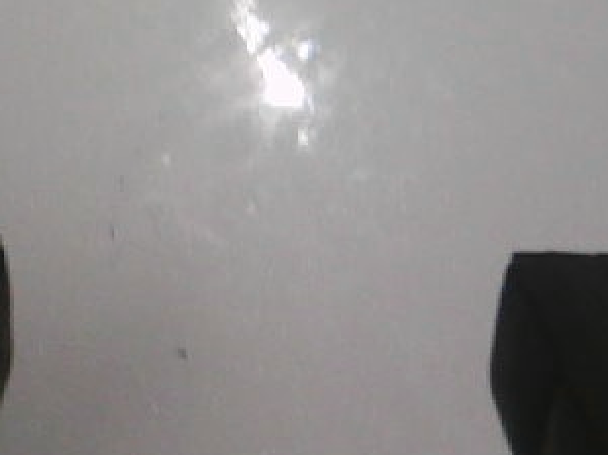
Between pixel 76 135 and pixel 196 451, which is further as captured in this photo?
pixel 76 135

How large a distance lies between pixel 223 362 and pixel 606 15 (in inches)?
7.50

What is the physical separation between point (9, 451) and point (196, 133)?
0.125 metres

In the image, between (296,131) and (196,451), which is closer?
(196,451)

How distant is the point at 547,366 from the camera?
0.319 ft

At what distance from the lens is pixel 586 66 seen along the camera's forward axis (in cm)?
36.7

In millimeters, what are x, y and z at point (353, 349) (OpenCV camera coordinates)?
(16, 39, 336)

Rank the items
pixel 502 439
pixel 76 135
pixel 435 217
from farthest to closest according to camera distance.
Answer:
pixel 76 135, pixel 435 217, pixel 502 439

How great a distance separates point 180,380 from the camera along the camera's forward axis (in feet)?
1.105

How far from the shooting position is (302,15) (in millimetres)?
386

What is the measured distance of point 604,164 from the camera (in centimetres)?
35.3

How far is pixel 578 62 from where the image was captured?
0.369m

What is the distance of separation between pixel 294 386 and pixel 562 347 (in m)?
0.242

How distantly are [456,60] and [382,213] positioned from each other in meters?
0.068

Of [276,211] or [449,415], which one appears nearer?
[449,415]

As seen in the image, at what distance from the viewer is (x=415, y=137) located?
36.2 cm

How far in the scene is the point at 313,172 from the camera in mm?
360

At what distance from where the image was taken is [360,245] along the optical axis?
1.144 ft

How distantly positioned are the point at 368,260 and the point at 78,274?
0.101m

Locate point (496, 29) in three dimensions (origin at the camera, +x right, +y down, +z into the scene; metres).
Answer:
(0.073, -0.075, 0.377)

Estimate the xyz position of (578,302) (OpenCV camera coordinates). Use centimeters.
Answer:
(2.7, 0.7, 10.2)

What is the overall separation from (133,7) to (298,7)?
0.068m

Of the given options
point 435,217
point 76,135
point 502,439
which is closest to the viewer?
point 502,439
